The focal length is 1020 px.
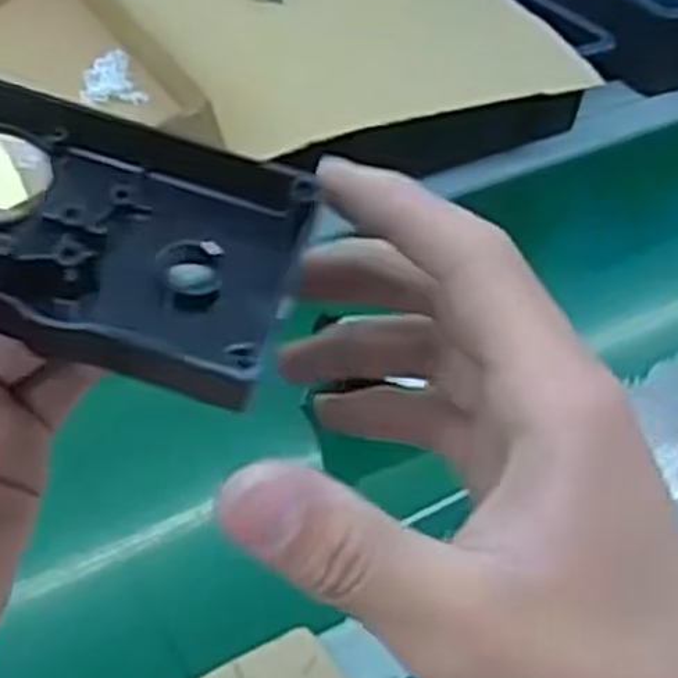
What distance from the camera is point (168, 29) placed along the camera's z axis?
921 mm

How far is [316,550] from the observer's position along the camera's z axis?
0.669ft

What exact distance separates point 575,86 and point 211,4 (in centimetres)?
34.1

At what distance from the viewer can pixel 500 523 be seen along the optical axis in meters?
0.224

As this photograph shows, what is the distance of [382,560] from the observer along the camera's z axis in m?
0.206

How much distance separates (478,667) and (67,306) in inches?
4.45

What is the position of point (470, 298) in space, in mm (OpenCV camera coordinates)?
(29, -9, 233)

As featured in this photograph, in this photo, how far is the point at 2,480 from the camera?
26.1cm

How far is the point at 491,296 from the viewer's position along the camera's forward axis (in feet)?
0.758

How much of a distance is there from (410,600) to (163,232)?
10.2 cm

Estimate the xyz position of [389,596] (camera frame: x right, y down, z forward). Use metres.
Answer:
(0.010, 0.051, 0.207)

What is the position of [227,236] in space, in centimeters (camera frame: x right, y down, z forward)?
(-2.7, -2.5, 24.3)

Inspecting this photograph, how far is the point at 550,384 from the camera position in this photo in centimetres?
22.5

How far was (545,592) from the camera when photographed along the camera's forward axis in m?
0.212

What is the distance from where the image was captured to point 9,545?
0.266 meters

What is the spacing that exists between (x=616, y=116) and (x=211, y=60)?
1.243 feet

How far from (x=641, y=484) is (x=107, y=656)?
0.368m
